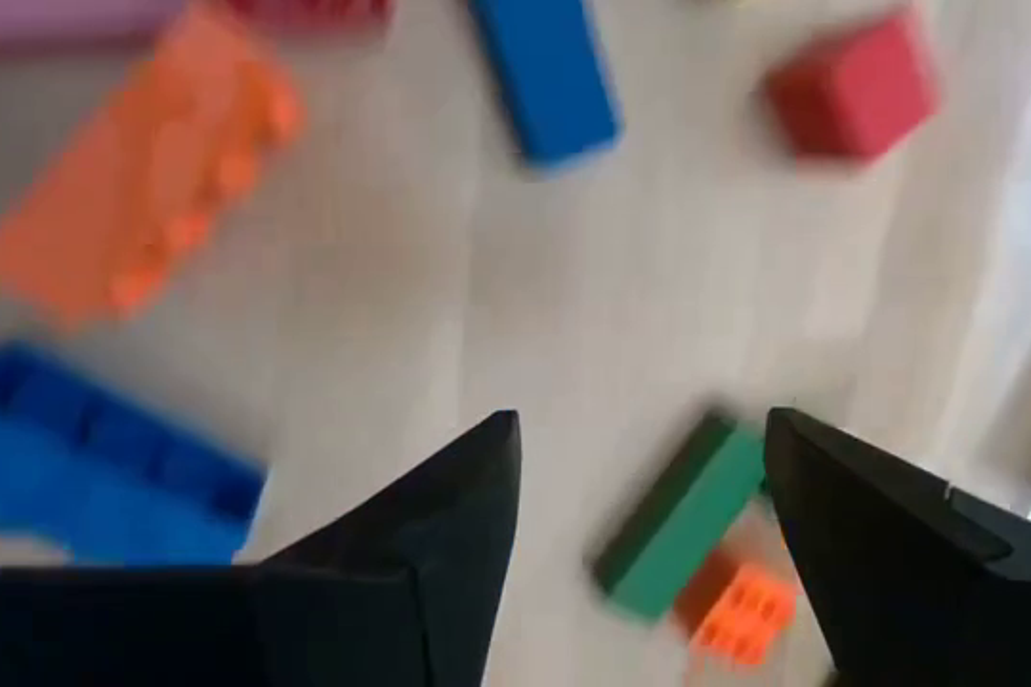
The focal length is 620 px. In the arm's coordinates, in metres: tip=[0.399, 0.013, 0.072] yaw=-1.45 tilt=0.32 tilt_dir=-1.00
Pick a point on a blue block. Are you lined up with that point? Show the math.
Blue block: at (533, 29)
Going straight down, the gripper lands at: (540, 349)
Offset right in the picture ≈ -0.005 m
Offset up in the picture ≈ 0.081 m
Picture right, in the arm's axes = (cos(yaw), sin(yaw)) = (cos(-1.45), sin(-1.45)) = (0.121, -0.993)
Picture up, in the arm's axes = (-sin(yaw), cos(yaw)) = (0.993, 0.121)
Move = offset right × picture right + offset up × picture up = -0.005 × (0.121, -0.993) + 0.081 × (0.993, 0.121) = (0.080, 0.015) m
Goal = tip + move = (0.399, 0.013) + (0.080, 0.015) = (0.479, 0.028) m
Distance to move = √(0.080² + 0.015²) = 0.081 m
Lined up (within 0.02 m)? 0.081 ≥ 0.02, so no
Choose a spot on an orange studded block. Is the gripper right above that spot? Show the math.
Orange studded block: at (105, 228)
Going straight down, the gripper lands at: (540, 349)
Offset right in the picture ≈ -0.091 m
Offset up in the picture ≈ 0.036 m
Picture right, in the arm's axes = (cos(yaw), sin(yaw)) = (cos(-1.45), sin(-1.45)) = (0.121, -0.993)
Picture up, in the arm's axes = (-sin(yaw), cos(yaw)) = (0.993, 0.121)
Move = offset right × picture right + offset up × picture up = -0.091 × (0.121, -0.993) + 0.036 × (0.993, 0.121) = (0.025, 0.095) m
Goal = tip + move = (0.399, 0.013) + (0.025, 0.095) = (0.424, 0.108) m
Distance to move = √(0.025² + 0.095²) = 0.098 m
Lined up (within 0.02 m)? 0.098 ≥ 0.02, so no
